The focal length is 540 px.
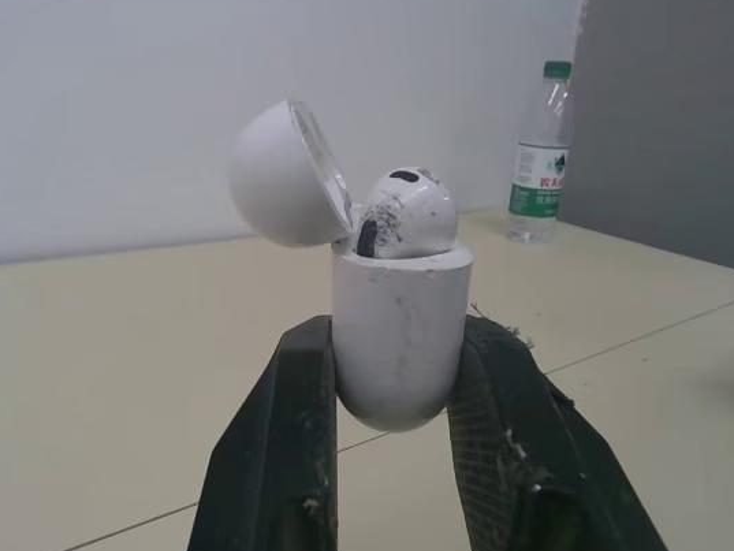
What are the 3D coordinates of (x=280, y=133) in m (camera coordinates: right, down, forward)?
(-0.011, -0.018, 0.069)

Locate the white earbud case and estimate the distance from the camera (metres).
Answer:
[398,326], 0.075 metres

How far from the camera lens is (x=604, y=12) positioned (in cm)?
82.7

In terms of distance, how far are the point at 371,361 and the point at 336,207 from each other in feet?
0.074

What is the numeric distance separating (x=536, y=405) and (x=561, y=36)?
91.9 cm

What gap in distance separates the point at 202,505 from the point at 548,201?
27.36 inches

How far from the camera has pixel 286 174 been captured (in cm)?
6.9

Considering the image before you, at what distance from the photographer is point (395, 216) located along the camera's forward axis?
75 mm

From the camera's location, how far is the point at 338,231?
0.245ft

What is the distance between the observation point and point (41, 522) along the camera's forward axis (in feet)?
0.738

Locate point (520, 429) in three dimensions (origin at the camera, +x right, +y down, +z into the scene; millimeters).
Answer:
(18, 18, 64)

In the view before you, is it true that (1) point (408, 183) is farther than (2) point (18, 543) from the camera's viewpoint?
No

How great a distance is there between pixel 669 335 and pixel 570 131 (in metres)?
0.328

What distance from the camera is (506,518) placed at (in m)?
0.063

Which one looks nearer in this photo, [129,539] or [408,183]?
[408,183]

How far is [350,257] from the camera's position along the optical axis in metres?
0.075

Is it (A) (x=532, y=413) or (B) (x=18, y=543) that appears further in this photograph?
(B) (x=18, y=543)

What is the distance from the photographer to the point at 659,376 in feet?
1.253
